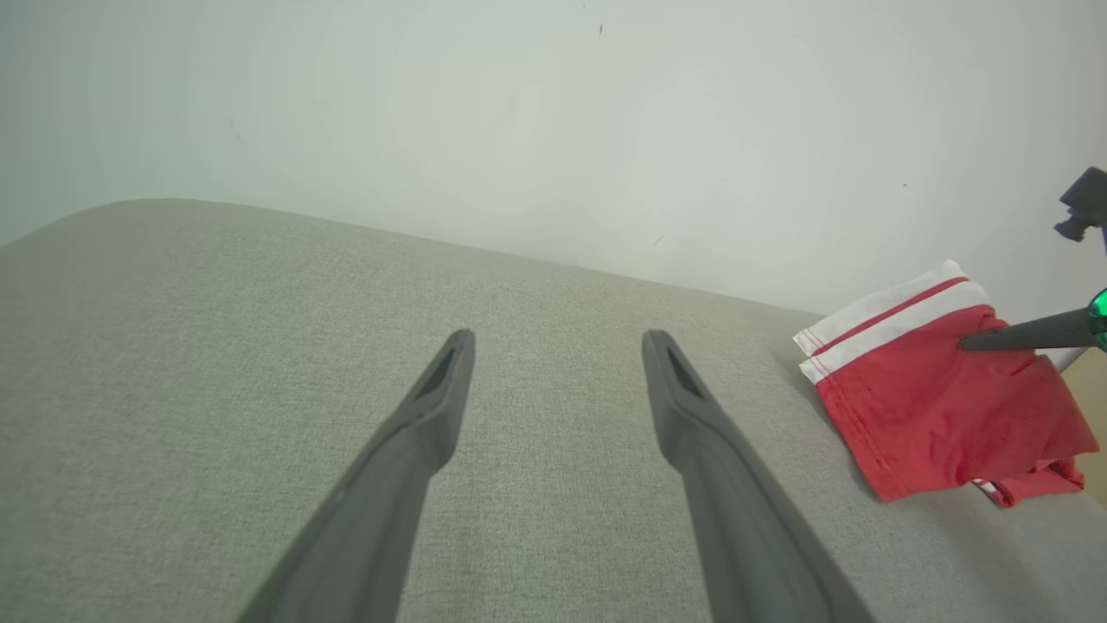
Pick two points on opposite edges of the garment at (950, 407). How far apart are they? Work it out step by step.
True span ~ 20.4 cm
Opposite edges: (886, 290), (1004, 506)
Apparent span = sqrt((1004 - 886)**2 + (506 - 290)**2) = 246 px
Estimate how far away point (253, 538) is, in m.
0.167
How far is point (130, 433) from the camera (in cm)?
18.7
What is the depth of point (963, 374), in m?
0.288
